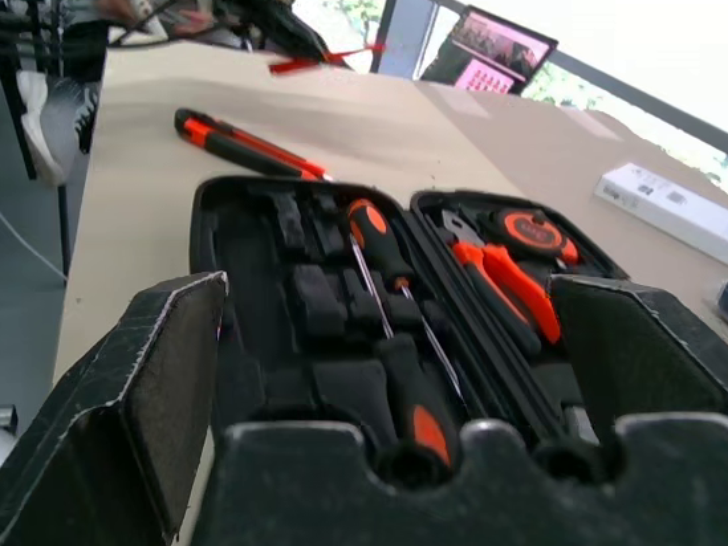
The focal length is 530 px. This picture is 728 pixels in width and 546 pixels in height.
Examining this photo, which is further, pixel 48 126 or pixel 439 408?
pixel 48 126

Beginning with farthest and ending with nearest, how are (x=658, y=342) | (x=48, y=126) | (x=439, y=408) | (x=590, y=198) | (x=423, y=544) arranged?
1. (x=48, y=126)
2. (x=590, y=198)
3. (x=439, y=408)
4. (x=658, y=342)
5. (x=423, y=544)

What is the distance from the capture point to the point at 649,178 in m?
0.59

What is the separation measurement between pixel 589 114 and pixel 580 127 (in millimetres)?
113

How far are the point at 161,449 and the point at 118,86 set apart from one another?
0.49m

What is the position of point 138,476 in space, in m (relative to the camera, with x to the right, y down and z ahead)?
(-0.027, 0.024, 0.062)

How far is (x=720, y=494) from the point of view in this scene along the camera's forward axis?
4.5 cm

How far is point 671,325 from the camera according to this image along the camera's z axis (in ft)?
0.23

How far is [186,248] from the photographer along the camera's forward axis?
1.029ft

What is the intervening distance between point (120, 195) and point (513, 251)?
0.27 meters

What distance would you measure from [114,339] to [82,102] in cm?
102.1

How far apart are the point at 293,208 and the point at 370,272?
0.07 meters

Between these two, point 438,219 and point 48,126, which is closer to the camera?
point 438,219

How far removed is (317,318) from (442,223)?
15.4 centimetres

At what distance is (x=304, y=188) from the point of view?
36.2cm

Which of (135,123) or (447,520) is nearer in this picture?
(447,520)

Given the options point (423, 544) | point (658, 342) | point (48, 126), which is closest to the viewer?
point (423, 544)

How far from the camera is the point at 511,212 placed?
413 mm

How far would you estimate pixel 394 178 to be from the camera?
18.60 inches

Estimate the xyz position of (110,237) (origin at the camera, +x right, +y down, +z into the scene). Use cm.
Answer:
(-14.8, -2.1, 30.3)

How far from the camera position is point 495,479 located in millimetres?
47

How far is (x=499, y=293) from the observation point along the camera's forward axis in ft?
1.00

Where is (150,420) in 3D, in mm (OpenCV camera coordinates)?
(-26, 18, 63)
